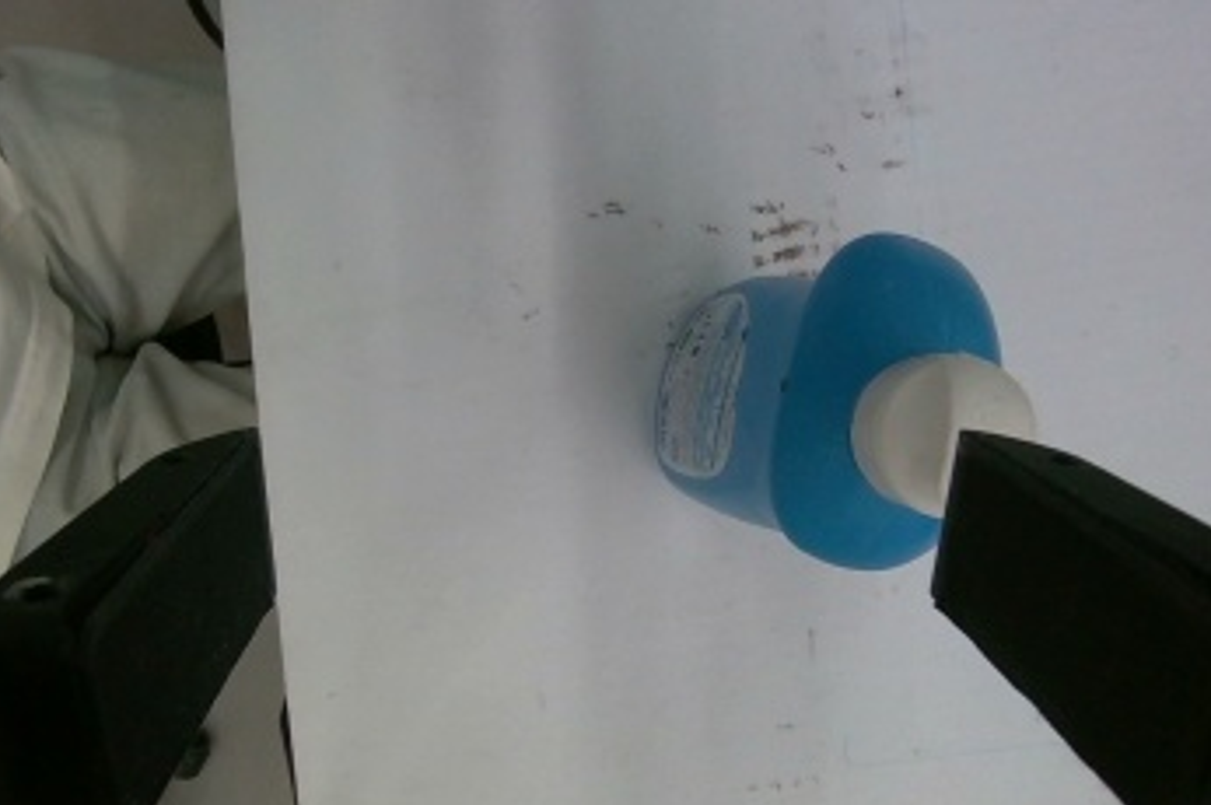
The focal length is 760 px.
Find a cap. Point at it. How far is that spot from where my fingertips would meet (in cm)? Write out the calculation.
Where the fingertips would meet: at (590, 477), depth ≈ 11.2 cm
Cap: at (925, 428), depth ≈ 14.4 cm
Ahead = object depth - fingertip depth = 14.4 - 11.2 = 3.2 cm
Right of the fingertips ≈ 6.6 cm
Down from the fingertips ≈ -0.7 cm
Distance = √(ahead² + right² + down²) = √(3.2² + 6.6² + (-0.7)²) = 7.4 cm
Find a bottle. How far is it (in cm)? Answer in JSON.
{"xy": [820, 421], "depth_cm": 16.9}
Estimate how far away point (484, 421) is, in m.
0.33
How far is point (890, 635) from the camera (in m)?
0.34
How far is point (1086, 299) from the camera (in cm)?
33.8
